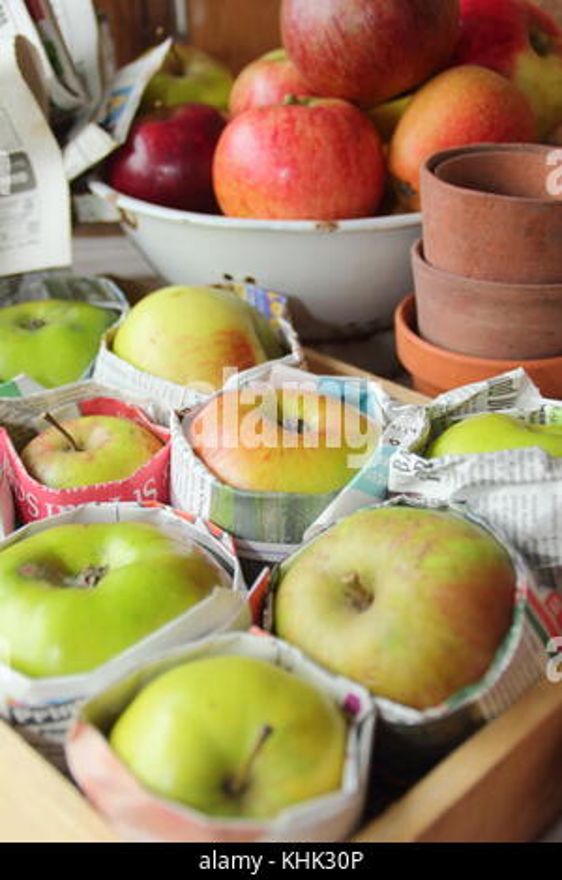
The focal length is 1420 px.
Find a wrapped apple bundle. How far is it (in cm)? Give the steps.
Position in the image: (227, 749)
Endpoints: (66, 749), (369, 746)
Size in the image = sqrt((369 - 66)^2 + (749 - 746)^2) = 303 px
Actual size: about 9.5 cm
Distance = focal length * actual size / size in the image = 1420 * 9.5 / 303 = 44.5 cm
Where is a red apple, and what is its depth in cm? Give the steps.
Position in the image: (300, 163)
Endpoints: (214, 167), (383, 158)
Size in the image = sqrt((383 - 214)^2 + (167 - 158)^2) = 169 px
Actual size: about 8.2 cm
Distance = focal length * actual size / size in the image = 1420 * 8.2 / 169 = 68.9 cm
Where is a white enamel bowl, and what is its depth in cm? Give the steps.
Position in the image: (285, 261)
Endpoints: (90, 186), (409, 283)
Size in the image = sqrt((409 - 90)^2 + (283 - 186)^2) = 333 px
Actual size: about 16.7 cm
Distance = focal length * actual size / size in the image = 1420 * 16.7 / 333 = 71.2 cm
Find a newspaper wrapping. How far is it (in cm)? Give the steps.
Position in the image: (188, 821)
Endpoints: (68, 761), (371, 749)
Size in the image = sqrt((371 - 68)^2 + (761 - 749)^2) = 303 px
Actual size: about 9.4 cm
Distance = focal length * actual size / size in the image = 1420 * 9.4 / 303 = 44.1 cm
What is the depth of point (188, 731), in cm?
44.2
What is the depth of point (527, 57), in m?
0.74
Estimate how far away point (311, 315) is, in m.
0.73
